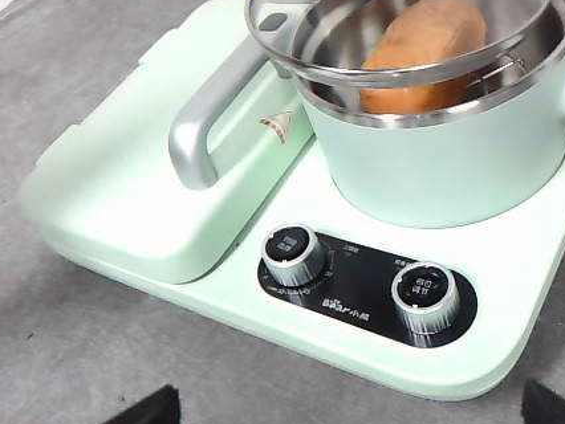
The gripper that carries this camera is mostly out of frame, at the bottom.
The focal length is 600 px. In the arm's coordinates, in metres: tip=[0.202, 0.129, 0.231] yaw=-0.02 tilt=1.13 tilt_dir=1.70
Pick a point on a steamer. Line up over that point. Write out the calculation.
Steamer: at (446, 142)
Spot straight below the gripper: below the image
Offset right in the image ≈ 0.023 m
Offset up in the image ≈ 0.182 m
Image right, in the arm's axes = (cos(yaw), sin(yaw)) = (cos(-0.02), sin(-0.02)) = (1.000, -0.020)
Image up, in the arm's axes = (-sin(yaw), cos(yaw)) = (0.020, 1.000)
Move = offset right × image right + offset up × image up = 0.023 × (1.000, -0.020) + 0.182 × (0.020, 1.000) = (0.027, 0.182) m
Target = tip + move = (0.202, 0.129) + (0.027, 0.182) = (0.229, 0.311) m
Distance to move = √(0.027² + 0.182²) = 0.184 m
Lined up already (within 0.02 m)? 0.184 ≥ 0.02, so no
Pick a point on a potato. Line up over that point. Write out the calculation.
Potato: at (423, 47)
Spot straight below the gripper: below the image
Offset right in the image ≈ 0.021 m
Offset up in the image ≈ 0.236 m
Image right, in the arm's axes = (cos(yaw), sin(yaw)) = (cos(-0.02), sin(-0.02)) = (1.000, -0.020)
Image up, in the arm's axes = (-sin(yaw), cos(yaw)) = (0.020, 1.000)
Move = offset right × image right + offset up × image up = 0.021 × (1.000, -0.020) + 0.236 × (0.020, 1.000) = (0.026, 0.236) m
Target = tip + move = (0.202, 0.129) + (0.026, 0.236) = (0.228, 0.365) m
Distance to move = √(0.026² + 0.236²) = 0.237 m
Lined up already (within 0.02 m)? 0.237 ≥ 0.02, so no
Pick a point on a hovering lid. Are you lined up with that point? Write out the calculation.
Hovering lid: at (398, 7)
Spot straight below the gripper: below the image
Offset right in the image ≈ 0.011 m
Offset up in the image ≈ 0.274 m
Image right, in the arm's axes = (cos(yaw), sin(yaw)) = (cos(-0.02), sin(-0.02)) = (1.000, -0.020)
Image up, in the arm's axes = (-sin(yaw), cos(yaw)) = (0.020, 1.000)
Move = offset right × image right + offset up × image up = 0.011 × (1.000, -0.020) + 0.274 × (0.020, 1.000) = (0.016, 0.274) m
Target = tip + move = (0.202, 0.129) + (0.016, 0.274) = (0.218, 0.403) m
Distance to move = √(0.016² + 0.274²) = 0.274 m
Lined up (within 0.02 m)? 0.274 ≥ 0.02, so no
